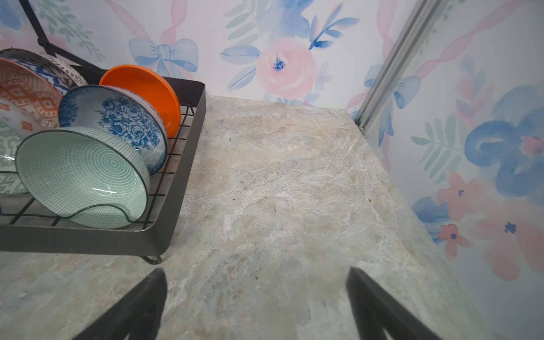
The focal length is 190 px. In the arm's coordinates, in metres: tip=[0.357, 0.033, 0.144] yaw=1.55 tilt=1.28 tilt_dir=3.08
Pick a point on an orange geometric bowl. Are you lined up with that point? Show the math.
Orange geometric bowl: at (133, 78)
Spot straight below the gripper: (242, 331)
Offset right in the image ~ -0.186 m
Offset up in the image ~ 0.251 m
Image right, in the arm's axes = (cos(yaw), sin(yaw)) = (cos(1.55), sin(1.55)) = (0.021, 1.000)
Image up, in the arm's axes = (-sin(yaw), cos(yaw)) = (-1.000, 0.021)
Move = offset right * image right + offset up * image up = -0.186 * (0.021, 1.000) + 0.251 * (-1.000, 0.021) = (-0.255, -0.181) m
Goal = tip + move = (0.357, 0.033) + (-0.255, -0.181) = (0.102, -0.148) m
Length of the move = sqrt((-0.255)**2 + (-0.181)**2) = 0.313 m
Lined up (within 0.02 m)? 0.313 >= 0.02, so no
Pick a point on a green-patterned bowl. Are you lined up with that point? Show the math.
Green-patterned bowl: at (82, 170)
Spot straight below the gripper: (242, 331)
Offset right in the image ~ -0.193 m
Offset up in the image ~ 0.118 m
Image right, in the arm's axes = (cos(yaw), sin(yaw)) = (cos(1.55), sin(1.55)) = (0.021, 1.000)
Image up, in the arm's axes = (-sin(yaw), cos(yaw)) = (-1.000, 0.021)
Move = offset right * image right + offset up * image up = -0.193 * (0.021, 1.000) + 0.118 * (-1.000, 0.021) = (-0.122, -0.191) m
Goal = tip + move = (0.357, 0.033) + (-0.122, -0.191) = (0.235, -0.158) m
Length of the move = sqrt((-0.122)**2 + (-0.191)**2) = 0.227 m
Lined up (within 0.02 m)? 0.227 >= 0.02, so no
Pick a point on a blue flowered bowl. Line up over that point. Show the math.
Blue flowered bowl: at (108, 109)
Spot straight below the gripper: (242, 331)
Offset right in the image ~ -0.204 m
Offset up in the image ~ 0.205 m
Image right, in the arm's axes = (cos(yaw), sin(yaw)) = (cos(1.55), sin(1.55)) = (0.021, 1.000)
Image up, in the arm's axes = (-sin(yaw), cos(yaw)) = (-1.000, 0.021)
Move = offset right * image right + offset up * image up = -0.204 * (0.021, 1.000) + 0.205 * (-1.000, 0.021) = (-0.209, -0.200) m
Goal = tip + move = (0.357, 0.033) + (-0.209, -0.200) = (0.148, -0.167) m
Length of the move = sqrt((-0.209)**2 + (-0.200)**2) = 0.289 m
Lined up before moving (within 0.02 m)? 0.289 >= 0.02, so no
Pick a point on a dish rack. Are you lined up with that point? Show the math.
Dish rack: at (34, 230)
Spot straight below the gripper: (242, 331)
Offset right in the image ~ -0.186 m
Offset up in the image ~ 0.048 m
Image right, in the arm's axes = (cos(yaw), sin(yaw)) = (cos(1.55), sin(1.55)) = (0.021, 1.000)
Image up, in the arm's axes = (-sin(yaw), cos(yaw)) = (-1.000, 0.021)
Move = offset right * image right + offset up * image up = -0.186 * (0.021, 1.000) + 0.048 * (-1.000, 0.021) = (-0.052, -0.185) m
Goal = tip + move = (0.357, 0.033) + (-0.052, -0.185) = (0.305, -0.152) m
Length of the move = sqrt((-0.052)**2 + (-0.185)**2) = 0.192 m
Lined up (within 0.02 m)? 0.192 >= 0.02, so no
